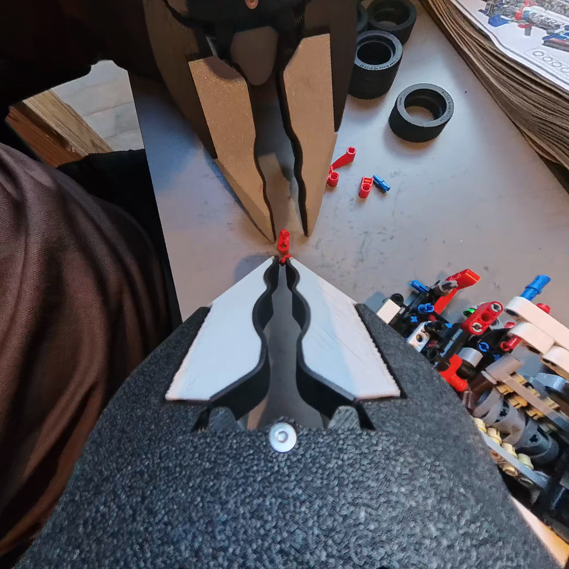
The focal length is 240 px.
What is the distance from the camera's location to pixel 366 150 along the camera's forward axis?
0.626ft

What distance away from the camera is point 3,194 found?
15.7cm

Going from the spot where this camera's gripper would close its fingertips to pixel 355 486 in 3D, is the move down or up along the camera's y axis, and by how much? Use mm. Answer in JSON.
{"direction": "down", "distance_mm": 52}

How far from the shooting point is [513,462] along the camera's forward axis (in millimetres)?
107

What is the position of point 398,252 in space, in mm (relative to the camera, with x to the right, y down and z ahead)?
(82, -23, 170)

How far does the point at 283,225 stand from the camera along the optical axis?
0.18 meters

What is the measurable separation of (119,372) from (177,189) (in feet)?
0.51

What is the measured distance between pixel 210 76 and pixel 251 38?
32 mm

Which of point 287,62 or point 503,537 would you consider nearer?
point 503,537

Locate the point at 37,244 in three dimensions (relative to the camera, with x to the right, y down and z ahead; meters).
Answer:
(-0.165, -0.027, 0.159)

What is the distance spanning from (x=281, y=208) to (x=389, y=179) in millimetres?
86

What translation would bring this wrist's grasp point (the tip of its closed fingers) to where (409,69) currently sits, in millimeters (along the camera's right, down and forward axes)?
(108, -172, 54)

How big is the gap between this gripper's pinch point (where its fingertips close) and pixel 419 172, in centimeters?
13.0

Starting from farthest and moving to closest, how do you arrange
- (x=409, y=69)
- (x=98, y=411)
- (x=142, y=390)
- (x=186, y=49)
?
(x=409, y=69)
(x=98, y=411)
(x=186, y=49)
(x=142, y=390)

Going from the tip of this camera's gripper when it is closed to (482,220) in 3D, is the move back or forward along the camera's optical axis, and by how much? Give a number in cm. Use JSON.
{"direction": "forward", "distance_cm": 2.0}

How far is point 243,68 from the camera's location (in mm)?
131

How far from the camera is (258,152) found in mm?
196

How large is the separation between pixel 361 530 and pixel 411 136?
231mm

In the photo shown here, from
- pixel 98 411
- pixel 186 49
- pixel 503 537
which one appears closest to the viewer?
pixel 503 537

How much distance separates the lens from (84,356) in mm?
169

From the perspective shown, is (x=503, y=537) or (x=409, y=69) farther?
(x=409, y=69)

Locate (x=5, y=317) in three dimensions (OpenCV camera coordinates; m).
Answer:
(-0.161, 0.019, 0.138)

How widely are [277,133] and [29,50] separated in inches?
9.48

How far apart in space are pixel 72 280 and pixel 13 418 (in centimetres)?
8.6

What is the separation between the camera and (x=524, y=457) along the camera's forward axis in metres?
0.11

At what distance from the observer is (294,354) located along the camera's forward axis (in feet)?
0.52

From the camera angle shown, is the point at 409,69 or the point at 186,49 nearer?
the point at 186,49
